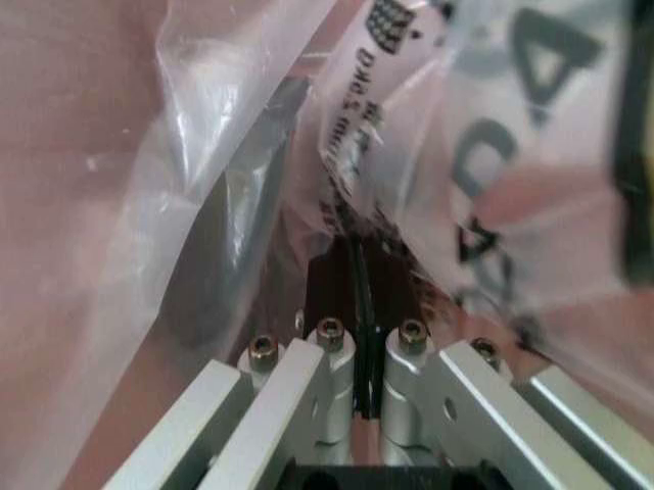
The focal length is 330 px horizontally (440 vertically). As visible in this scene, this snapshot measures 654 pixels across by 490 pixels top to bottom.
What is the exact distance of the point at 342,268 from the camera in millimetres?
116

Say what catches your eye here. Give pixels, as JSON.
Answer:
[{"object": "bag", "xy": [409, 184]}]

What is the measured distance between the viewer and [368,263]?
0.117 m
